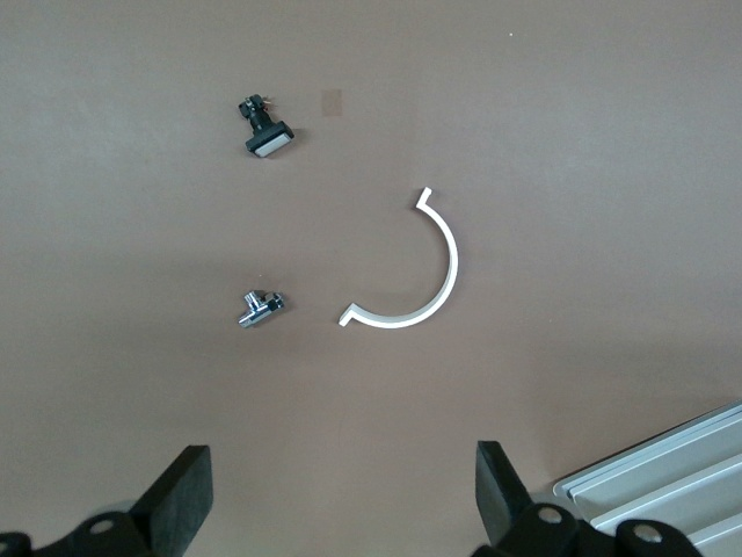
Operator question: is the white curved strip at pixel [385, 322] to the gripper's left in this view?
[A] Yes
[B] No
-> B
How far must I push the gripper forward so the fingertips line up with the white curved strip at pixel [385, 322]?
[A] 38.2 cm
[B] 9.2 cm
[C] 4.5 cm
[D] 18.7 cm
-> A
